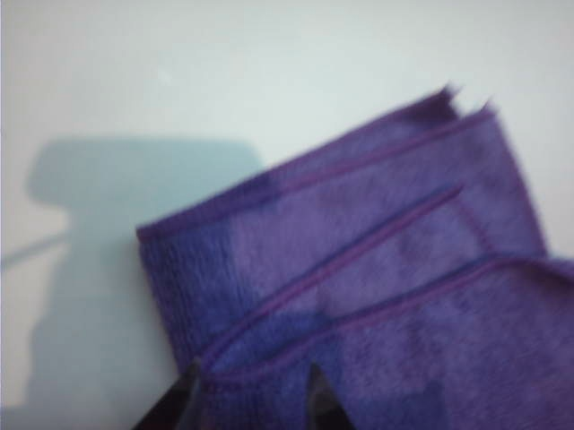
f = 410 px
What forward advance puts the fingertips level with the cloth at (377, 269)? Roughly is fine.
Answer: 63mm
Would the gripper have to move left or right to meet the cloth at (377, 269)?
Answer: right
